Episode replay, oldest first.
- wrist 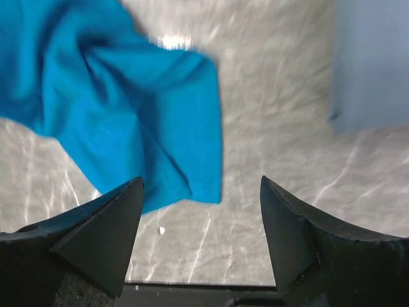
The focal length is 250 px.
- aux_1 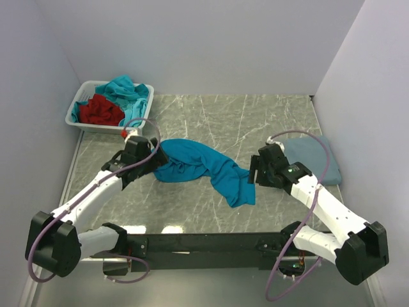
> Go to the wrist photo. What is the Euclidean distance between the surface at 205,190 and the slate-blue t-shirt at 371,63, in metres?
0.170 m.
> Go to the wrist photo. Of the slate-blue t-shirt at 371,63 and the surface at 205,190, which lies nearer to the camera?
The slate-blue t-shirt at 371,63.
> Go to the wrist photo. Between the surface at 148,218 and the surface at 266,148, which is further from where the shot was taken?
The surface at 148,218.
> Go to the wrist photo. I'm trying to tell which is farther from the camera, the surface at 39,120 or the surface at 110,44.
The surface at 39,120.
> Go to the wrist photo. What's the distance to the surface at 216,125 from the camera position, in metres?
0.229 m.
